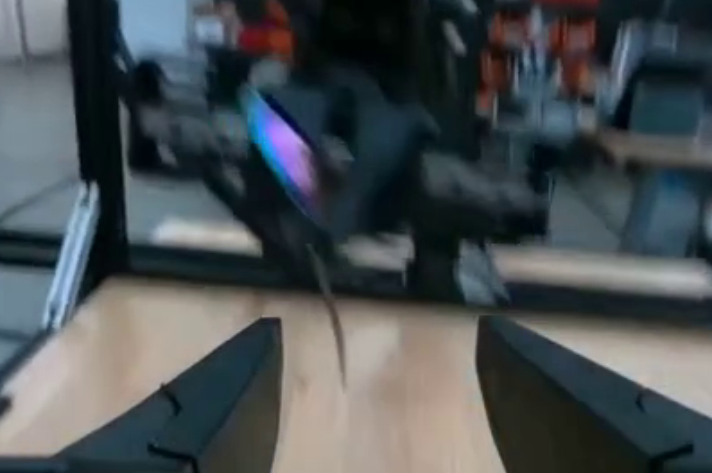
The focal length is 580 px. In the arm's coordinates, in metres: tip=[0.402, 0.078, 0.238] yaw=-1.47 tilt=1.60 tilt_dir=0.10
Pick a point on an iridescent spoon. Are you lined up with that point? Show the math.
Iridescent spoon: at (278, 144)
Going straight down, the gripper lands: below the picture
Offset right in the picture ≈ -0.028 m
Offset up in the picture ≈ 0.122 m
Picture right, in the arm's axes = (cos(yaw), sin(yaw)) = (cos(-1.47), sin(-1.47)) = (0.101, -0.995)
Picture up, in the arm's axes = (-sin(yaw), cos(yaw)) = (0.995, 0.101)
Move = offset right × picture right + offset up × picture up = -0.028 × (0.101, -0.995) + 0.122 × (0.995, 0.101) = (0.119, 0.040) m
Target = tip + move = (0.402, 0.078) + (0.119, 0.040) = (0.521, 0.118) m
Distance to move = √(0.119² + 0.040²) = 0.126 m
Lined up (within 0.02 m)? 0.126 ≥ 0.02, so no
